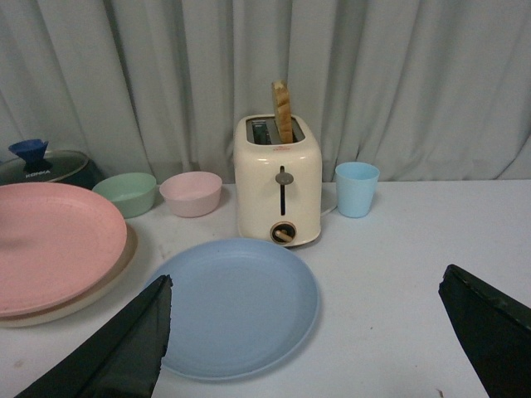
To push the beige plate at 105,285 off the nearer of the photo's left and right edges, which side of it do I poke, right or left?

Right

If I pad the canvas so the beige plate at 105,285 ends up centred, which side needs no padding, right or left?

Right

